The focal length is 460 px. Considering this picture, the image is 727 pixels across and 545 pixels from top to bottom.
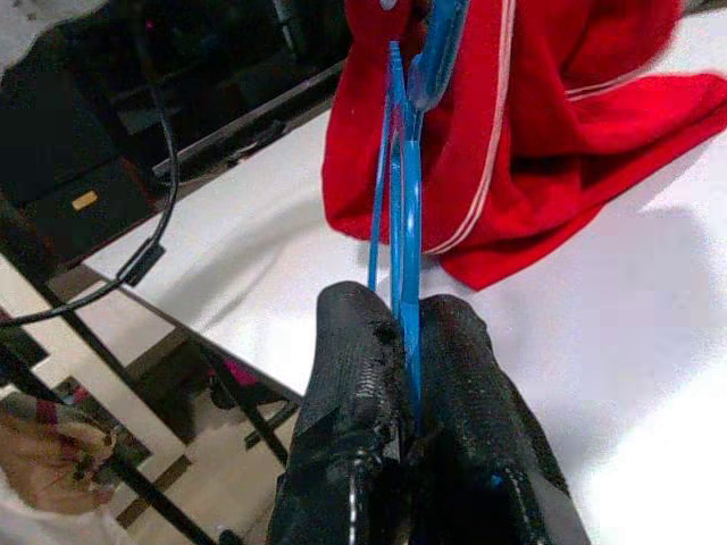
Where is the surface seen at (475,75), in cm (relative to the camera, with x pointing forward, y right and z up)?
(22.3, 5.4, 9.6)

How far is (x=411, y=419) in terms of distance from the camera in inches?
2.54

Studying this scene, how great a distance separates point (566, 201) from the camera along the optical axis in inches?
11.76

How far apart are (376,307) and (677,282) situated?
223 millimetres

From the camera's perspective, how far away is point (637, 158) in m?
0.320

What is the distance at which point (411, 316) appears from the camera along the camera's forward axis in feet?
0.264

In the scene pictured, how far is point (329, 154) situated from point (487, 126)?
0.113 metres

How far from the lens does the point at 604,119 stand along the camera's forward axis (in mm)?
327

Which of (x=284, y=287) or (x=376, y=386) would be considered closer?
(x=376, y=386)

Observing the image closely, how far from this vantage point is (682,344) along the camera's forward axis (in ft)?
0.675

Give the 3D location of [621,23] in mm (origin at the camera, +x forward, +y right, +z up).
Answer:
(264, 150, 145)

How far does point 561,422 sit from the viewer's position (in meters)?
0.196

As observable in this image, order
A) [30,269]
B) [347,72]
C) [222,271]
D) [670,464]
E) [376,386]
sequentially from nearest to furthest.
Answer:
[376,386] → [670,464] → [347,72] → [222,271] → [30,269]

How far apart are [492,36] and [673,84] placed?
0.729 ft

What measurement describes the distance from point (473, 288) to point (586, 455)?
122mm

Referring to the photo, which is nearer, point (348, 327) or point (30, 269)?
point (348, 327)

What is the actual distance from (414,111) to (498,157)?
17.3 cm

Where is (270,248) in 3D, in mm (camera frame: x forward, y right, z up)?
(451, -93, 23)

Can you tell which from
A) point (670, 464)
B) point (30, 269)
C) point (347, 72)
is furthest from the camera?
point (30, 269)

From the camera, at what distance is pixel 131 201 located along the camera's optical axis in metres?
1.010

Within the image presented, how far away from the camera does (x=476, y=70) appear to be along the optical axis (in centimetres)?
22.2

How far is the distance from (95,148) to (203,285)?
711mm

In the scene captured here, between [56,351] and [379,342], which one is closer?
[379,342]
